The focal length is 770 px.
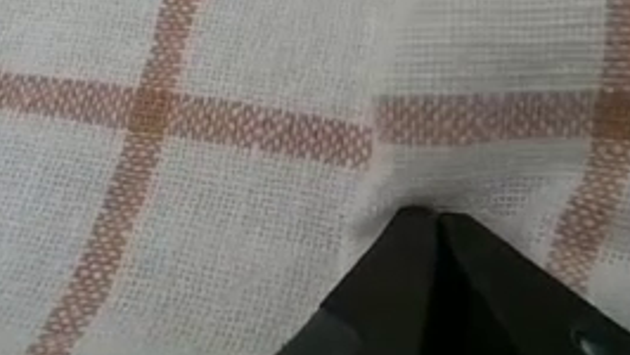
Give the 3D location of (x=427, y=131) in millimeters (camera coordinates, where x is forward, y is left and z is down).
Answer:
(106, -16, -7)

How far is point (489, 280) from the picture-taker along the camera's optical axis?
3.26 inches

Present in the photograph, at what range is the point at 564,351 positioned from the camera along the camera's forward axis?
67 mm

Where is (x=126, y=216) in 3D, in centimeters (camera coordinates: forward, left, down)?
(13.0, 3.1, 0.6)

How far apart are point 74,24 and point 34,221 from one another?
3.6 cm

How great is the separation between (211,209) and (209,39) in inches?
1.20

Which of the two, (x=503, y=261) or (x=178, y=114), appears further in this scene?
(x=178, y=114)

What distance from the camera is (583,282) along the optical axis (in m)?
0.103

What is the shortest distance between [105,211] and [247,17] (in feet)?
0.136

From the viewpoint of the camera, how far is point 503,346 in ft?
0.238

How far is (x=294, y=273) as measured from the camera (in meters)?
0.125

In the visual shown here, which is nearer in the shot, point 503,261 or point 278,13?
point 503,261

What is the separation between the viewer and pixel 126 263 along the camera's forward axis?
0.419 feet

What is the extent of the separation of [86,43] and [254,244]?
48 mm

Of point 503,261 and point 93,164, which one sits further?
point 93,164

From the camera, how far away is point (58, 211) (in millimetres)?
131

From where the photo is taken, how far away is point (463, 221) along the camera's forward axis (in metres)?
0.102

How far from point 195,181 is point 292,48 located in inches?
1.12

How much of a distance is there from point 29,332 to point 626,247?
0.092 meters

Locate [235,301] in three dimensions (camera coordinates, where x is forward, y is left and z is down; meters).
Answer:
(0.124, 0.012, 0.019)

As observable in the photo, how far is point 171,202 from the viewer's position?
13.0cm
